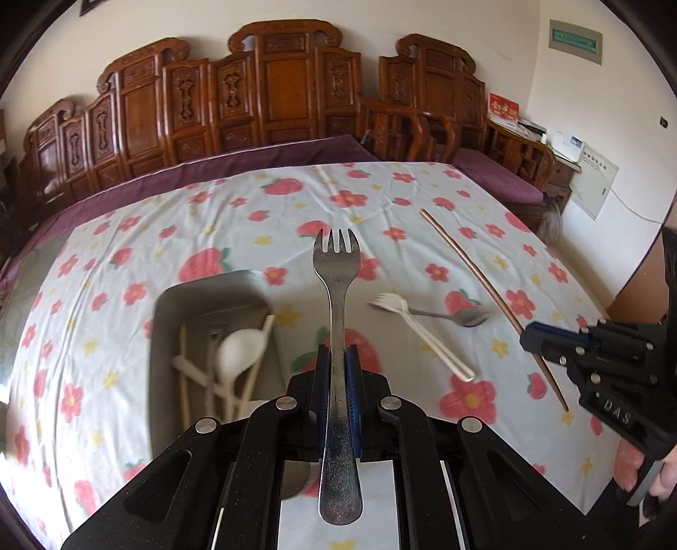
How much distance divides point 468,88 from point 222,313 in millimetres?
1642

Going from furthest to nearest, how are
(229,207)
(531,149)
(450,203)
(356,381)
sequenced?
1. (531,149)
2. (450,203)
3. (229,207)
4. (356,381)

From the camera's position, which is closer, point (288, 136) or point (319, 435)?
point (319, 435)

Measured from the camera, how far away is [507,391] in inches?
8.72

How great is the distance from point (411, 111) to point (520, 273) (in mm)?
594

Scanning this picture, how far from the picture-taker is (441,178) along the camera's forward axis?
57.0 cm

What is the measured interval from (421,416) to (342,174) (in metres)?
0.54

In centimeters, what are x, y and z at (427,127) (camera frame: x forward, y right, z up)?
(62.6, 26.2, 47.1)

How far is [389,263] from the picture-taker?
34.3 cm

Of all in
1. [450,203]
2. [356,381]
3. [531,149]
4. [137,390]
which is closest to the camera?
[356,381]

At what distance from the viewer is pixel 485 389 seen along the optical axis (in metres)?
0.23

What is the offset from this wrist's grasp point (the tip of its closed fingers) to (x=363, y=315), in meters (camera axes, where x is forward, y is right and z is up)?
(0.154, 0.028, 0.005)

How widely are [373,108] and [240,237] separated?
0.86 metres

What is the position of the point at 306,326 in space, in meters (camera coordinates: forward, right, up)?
(0.272, -0.033, -0.040)

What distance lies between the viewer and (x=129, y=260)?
0.33 metres

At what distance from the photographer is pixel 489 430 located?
0.199 feet

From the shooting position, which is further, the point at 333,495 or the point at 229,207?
the point at 229,207

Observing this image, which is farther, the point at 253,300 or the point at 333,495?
the point at 253,300

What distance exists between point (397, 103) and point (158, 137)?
113.6 cm

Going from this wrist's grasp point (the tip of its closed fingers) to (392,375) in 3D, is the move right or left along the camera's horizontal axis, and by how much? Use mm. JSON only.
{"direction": "right", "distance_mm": 53}

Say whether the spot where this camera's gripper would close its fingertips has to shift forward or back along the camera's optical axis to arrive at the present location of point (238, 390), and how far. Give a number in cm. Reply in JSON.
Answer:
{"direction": "forward", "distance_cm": 7.5}

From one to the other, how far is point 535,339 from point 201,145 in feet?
4.20

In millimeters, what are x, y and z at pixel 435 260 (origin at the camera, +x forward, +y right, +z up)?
(352, 138, 39)

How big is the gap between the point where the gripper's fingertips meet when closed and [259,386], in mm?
130

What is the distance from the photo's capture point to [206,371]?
0.23 meters

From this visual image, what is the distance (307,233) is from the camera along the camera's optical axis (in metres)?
0.38

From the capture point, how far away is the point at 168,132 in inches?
32.51
